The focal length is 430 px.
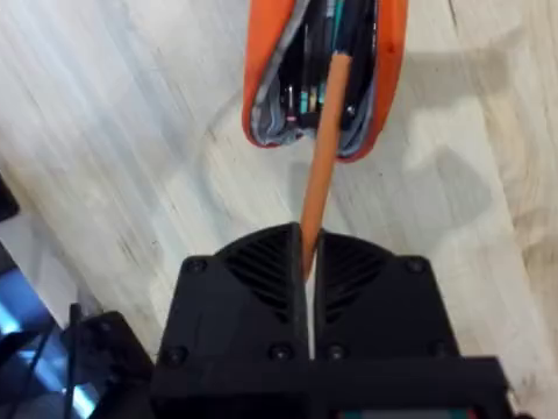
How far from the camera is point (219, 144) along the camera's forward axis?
1.197 ft

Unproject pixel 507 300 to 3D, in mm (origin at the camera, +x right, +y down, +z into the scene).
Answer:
(213, 85, 386)

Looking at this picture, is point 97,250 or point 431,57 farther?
point 97,250

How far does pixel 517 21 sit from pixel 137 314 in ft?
1.391

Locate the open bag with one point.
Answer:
(321, 71)

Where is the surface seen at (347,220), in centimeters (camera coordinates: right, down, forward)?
(6.1, 1.0, 37.6)

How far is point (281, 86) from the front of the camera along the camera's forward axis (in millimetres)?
307

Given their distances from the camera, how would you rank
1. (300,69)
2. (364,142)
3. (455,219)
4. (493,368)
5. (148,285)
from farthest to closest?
(148,285), (455,219), (300,69), (364,142), (493,368)

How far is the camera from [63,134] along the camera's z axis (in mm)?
378

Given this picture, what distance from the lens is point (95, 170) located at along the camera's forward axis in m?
0.386

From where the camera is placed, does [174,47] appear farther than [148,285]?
No

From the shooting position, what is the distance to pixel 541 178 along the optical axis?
343mm

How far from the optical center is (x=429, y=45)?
12.52 inches

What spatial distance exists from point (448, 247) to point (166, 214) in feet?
0.839

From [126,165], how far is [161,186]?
0.114ft

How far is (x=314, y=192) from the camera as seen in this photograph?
191mm

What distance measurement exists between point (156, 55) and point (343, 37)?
156 millimetres

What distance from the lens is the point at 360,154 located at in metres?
0.269
